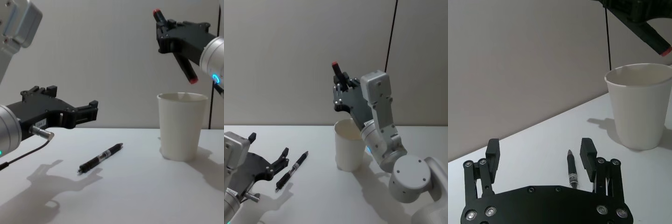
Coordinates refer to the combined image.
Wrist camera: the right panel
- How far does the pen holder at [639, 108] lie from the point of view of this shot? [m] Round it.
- The depth is 0.27 m.
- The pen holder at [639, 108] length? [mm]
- About 134 mm, I think.
